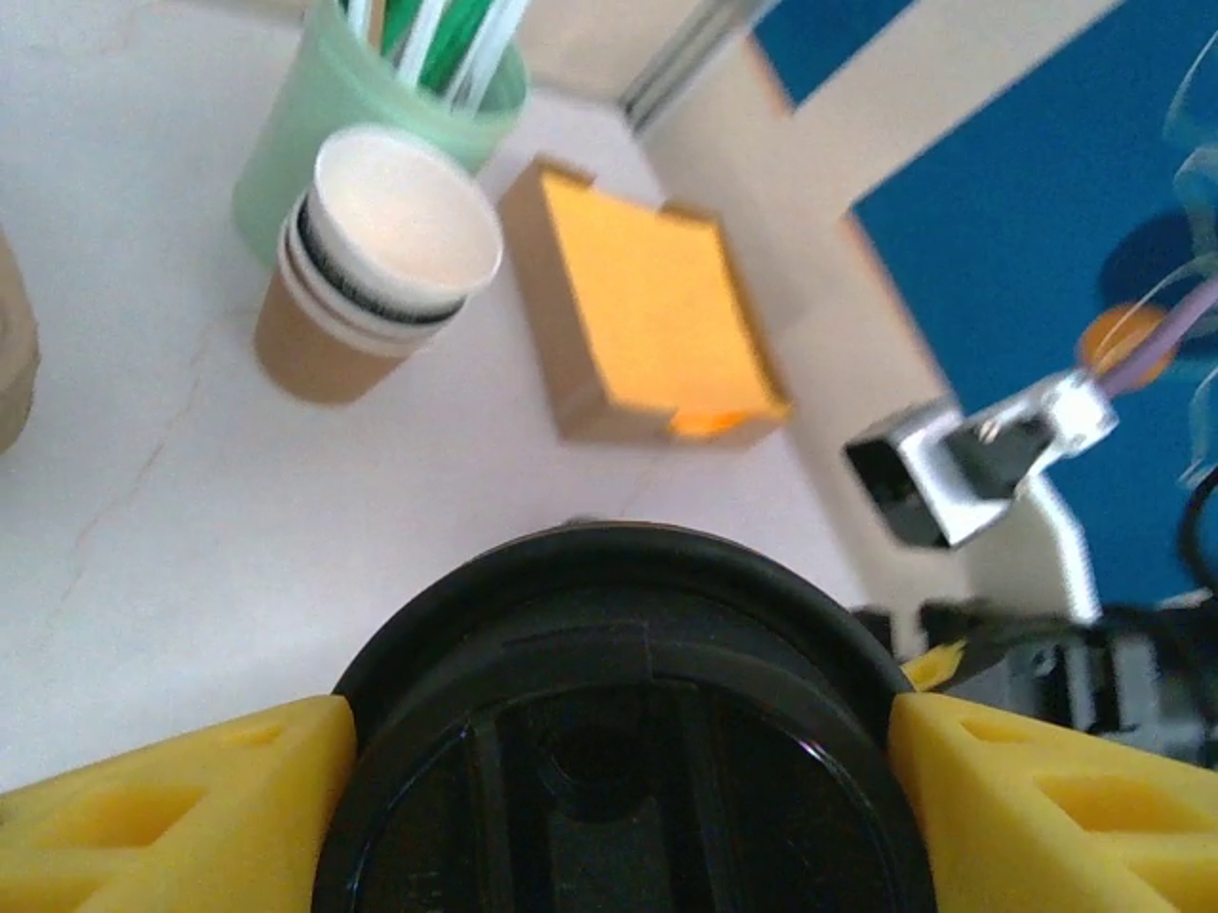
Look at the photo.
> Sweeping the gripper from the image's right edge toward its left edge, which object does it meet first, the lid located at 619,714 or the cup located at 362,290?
the lid
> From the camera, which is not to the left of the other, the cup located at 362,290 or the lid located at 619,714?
the lid
